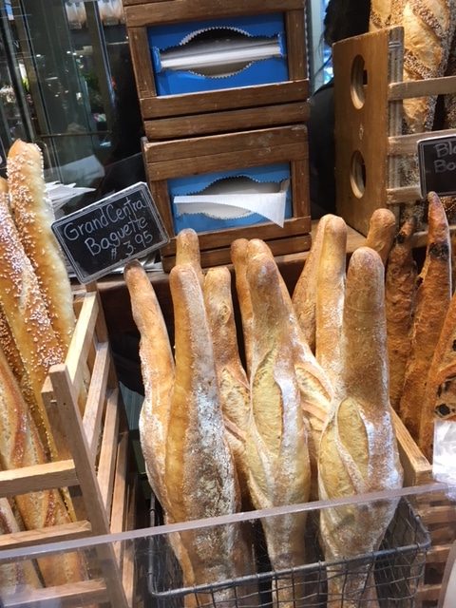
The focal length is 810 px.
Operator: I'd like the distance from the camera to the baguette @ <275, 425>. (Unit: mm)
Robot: about 1022 millimetres
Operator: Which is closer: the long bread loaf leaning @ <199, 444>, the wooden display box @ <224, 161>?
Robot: the long bread loaf leaning
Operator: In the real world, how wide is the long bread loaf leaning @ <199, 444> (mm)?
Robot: about 70 millimetres
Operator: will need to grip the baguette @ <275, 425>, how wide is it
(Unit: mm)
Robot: about 68 millimetres
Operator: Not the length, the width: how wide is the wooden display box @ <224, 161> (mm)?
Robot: about 244 millimetres
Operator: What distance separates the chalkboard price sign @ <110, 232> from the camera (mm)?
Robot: about 1132 millimetres
